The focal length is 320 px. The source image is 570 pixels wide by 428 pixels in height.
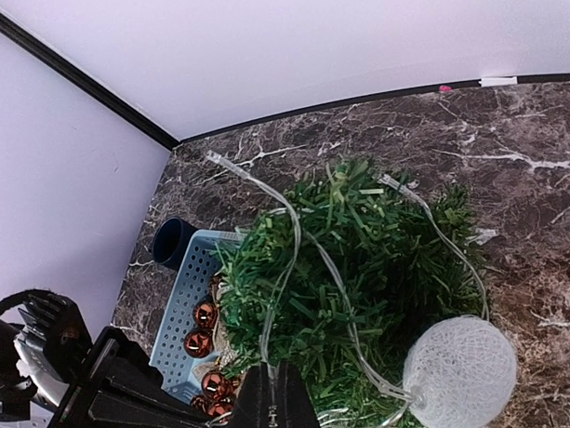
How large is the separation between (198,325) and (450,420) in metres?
0.434

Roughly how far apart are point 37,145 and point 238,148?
49.0 cm

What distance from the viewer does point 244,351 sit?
11.8cm

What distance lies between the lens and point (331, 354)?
0.111 metres

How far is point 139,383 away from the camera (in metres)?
0.171

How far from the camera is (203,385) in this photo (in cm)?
39.6

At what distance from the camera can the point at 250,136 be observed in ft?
2.160

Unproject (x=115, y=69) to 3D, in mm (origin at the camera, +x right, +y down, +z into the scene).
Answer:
(-394, -342, 622)

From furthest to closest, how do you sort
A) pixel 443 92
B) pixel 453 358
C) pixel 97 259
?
pixel 97 259 > pixel 443 92 > pixel 453 358

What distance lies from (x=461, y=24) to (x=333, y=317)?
460 mm

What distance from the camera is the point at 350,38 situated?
0.443m

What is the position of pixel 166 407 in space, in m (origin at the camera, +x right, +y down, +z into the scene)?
(-0.072, 0.120, 0.163)

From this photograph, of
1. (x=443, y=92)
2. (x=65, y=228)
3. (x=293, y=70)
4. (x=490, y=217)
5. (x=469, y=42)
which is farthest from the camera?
(x=65, y=228)

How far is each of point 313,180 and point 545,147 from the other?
0.354m

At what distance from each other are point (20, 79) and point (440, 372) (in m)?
0.893

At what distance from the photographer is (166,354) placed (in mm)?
444

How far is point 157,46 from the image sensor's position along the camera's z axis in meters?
0.538

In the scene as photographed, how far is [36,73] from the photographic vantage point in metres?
0.559

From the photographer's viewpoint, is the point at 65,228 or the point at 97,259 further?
the point at 97,259

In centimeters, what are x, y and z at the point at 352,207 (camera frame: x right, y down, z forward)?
(2.9, -0.3, 13.4)

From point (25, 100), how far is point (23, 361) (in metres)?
0.719

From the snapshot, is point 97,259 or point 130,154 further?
point 130,154
